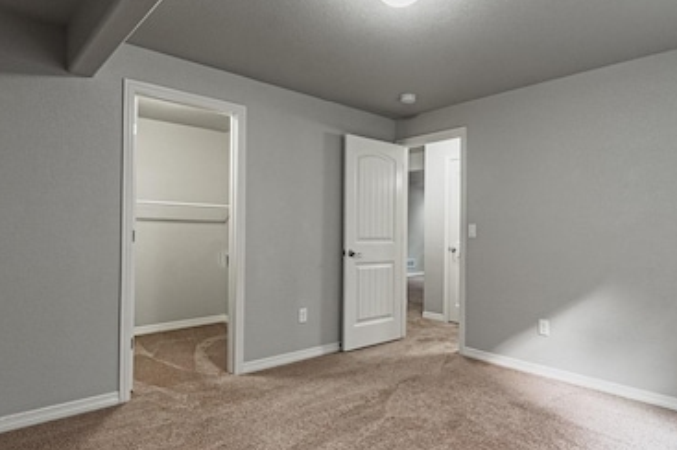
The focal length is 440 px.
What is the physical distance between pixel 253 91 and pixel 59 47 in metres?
1.32

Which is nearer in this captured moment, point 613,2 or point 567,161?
point 613,2

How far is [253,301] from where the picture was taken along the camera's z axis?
12.2 ft

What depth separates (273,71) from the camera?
11.6 feet

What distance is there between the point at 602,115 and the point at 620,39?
0.62 meters

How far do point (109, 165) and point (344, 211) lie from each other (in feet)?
6.50

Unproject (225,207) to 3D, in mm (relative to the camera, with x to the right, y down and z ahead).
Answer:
(-1378, -215, 5766)

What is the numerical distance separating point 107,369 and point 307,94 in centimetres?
267

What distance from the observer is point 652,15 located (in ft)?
7.72

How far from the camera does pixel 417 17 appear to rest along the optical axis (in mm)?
2531

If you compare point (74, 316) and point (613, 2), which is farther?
point (74, 316)

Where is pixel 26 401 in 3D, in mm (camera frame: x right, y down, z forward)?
(-1775, 1022, 2728)

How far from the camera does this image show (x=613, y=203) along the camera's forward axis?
306 cm

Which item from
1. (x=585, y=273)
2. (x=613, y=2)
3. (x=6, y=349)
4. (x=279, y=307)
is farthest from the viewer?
(x=279, y=307)

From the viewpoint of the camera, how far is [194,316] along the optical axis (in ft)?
18.3

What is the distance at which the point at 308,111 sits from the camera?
4.10 metres

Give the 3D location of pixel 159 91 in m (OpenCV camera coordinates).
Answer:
(-1.22, -0.93, 3.25)

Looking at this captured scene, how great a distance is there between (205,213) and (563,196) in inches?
162

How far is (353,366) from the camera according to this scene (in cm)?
374

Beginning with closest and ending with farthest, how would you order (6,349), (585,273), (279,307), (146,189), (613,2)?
1. (613,2)
2. (6,349)
3. (585,273)
4. (279,307)
5. (146,189)

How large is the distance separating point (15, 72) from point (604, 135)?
12.6 feet

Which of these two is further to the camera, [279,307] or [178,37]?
[279,307]

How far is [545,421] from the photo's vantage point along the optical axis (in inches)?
100
